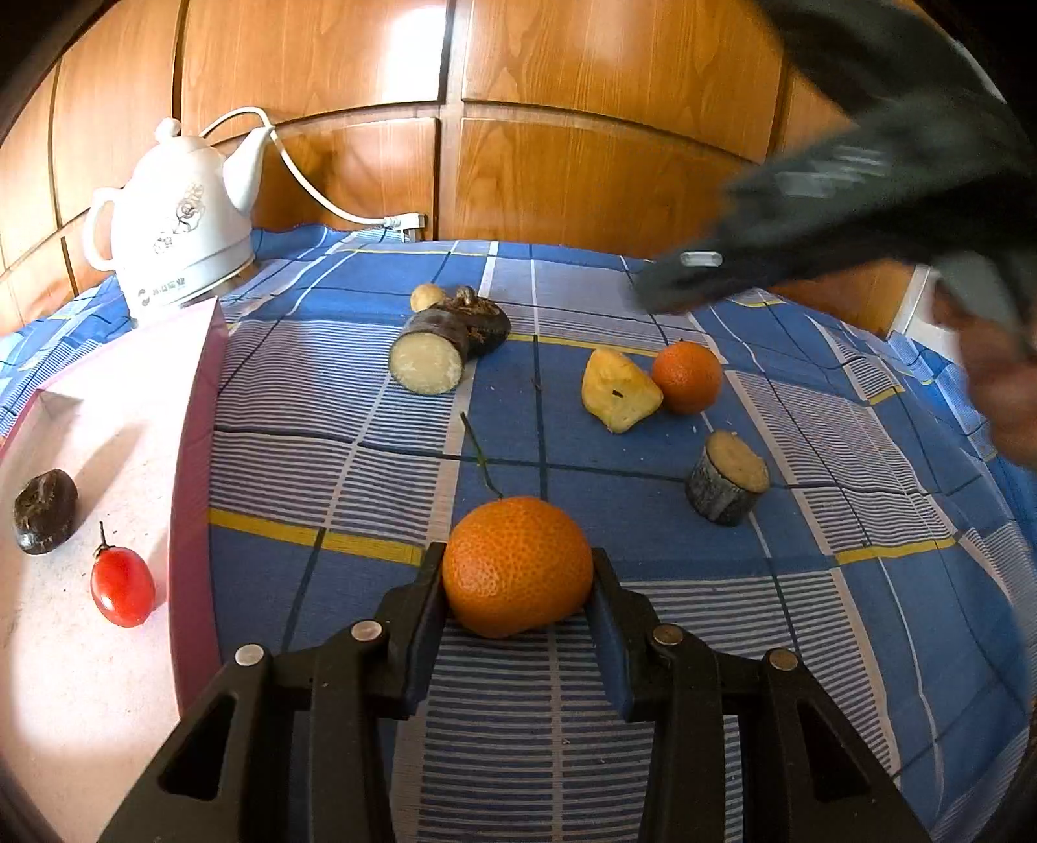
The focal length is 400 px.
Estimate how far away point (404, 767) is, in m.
0.074
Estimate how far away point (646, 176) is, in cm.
35.4
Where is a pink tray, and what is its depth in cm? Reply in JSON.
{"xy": [195, 519], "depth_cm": 10.1}
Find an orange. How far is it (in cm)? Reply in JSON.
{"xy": [517, 566], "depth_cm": 9.0}
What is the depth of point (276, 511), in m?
0.126
